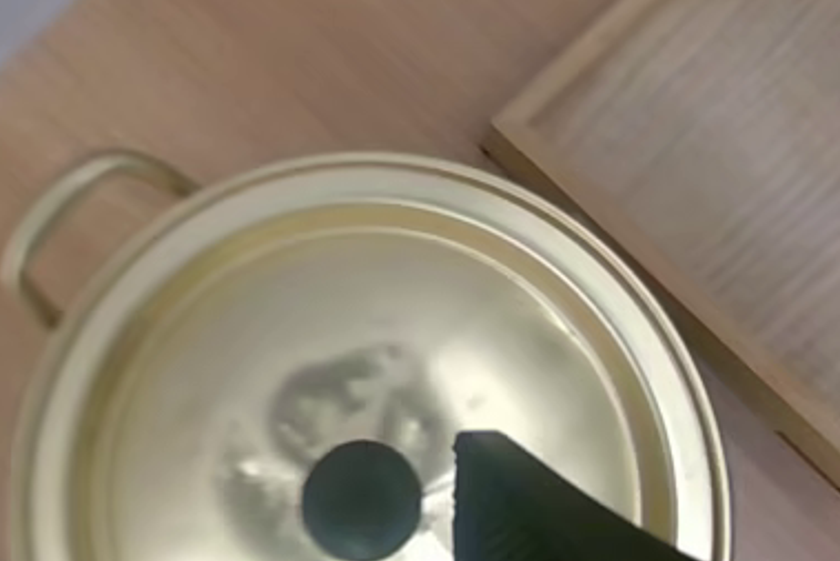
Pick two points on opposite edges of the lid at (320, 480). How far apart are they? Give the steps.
Physical size ≈ 17.4 cm
Edge pixels: (12, 480), (728, 480)
Size in pixels = 728 - 12 = 716 px
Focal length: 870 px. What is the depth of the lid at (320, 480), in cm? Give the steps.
Depth = focal length * physical size / size in pixels = 870 * 17.4 / 716 = 21.1 cm
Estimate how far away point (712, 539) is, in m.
0.198
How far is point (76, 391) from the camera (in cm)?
22.1
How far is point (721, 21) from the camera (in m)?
0.288
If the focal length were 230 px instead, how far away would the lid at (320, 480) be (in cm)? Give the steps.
Depth = focal length * physical size / size in pixels = 230 * 17.4 / 716 = 5.6 cm
